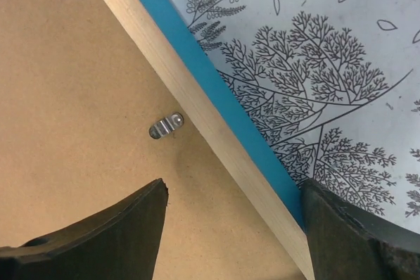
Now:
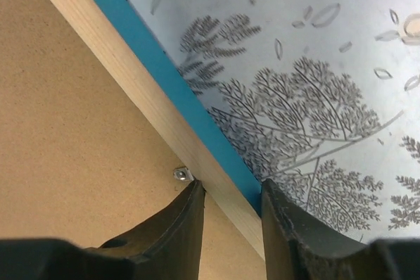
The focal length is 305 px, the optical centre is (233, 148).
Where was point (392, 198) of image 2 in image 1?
[407, 177]
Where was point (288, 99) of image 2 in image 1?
[288, 58]
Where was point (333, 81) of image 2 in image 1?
[333, 36]
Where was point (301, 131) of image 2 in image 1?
[303, 94]
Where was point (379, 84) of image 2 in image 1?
[383, 37]
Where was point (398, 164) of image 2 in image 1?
[411, 133]
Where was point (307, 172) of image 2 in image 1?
[311, 141]
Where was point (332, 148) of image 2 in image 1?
[336, 113]
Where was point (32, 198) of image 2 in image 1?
[63, 160]
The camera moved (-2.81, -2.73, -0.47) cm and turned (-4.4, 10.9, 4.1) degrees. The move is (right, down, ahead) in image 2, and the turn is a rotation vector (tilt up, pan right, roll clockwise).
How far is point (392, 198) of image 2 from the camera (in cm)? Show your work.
In image 1: (407, 177)
Lens distortion: small
With the camera's turn undone = (407, 177) rotated by (4.4, -10.9, -4.1) degrees = (337, 143)
Disparity in x = 337 - 392 = -55 px
Pixels from centre = 337 - 233 = 104 px
Depth = (focal length × move right - pixels from centre × move ahead) / disparity = (305 × (-2.81) - 104 × (-0.47)) / (-55) = (-857.05 - (-48.88)) / (-55) = -808.17 / (-55) = 14.7 cm
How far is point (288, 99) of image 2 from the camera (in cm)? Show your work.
In image 1: (288, 58)
Lens distortion: small
With the camera's turn undone = (288, 58) rotated by (4.4, -10.9, -4.1) degrees = (223, 32)
Disparity in y = 32 - 99 = -67 px
Pixels from centre = 32 - 148 = -116 px
Depth = (focal length × move down - pixels from centre × move ahead) / disparity = (305 × (-2.73) - (-116) × (-0.47)) / (-67) = (-832.65 - 54.52) / (-67) = -887.17 / (-67) = 13.2 cm
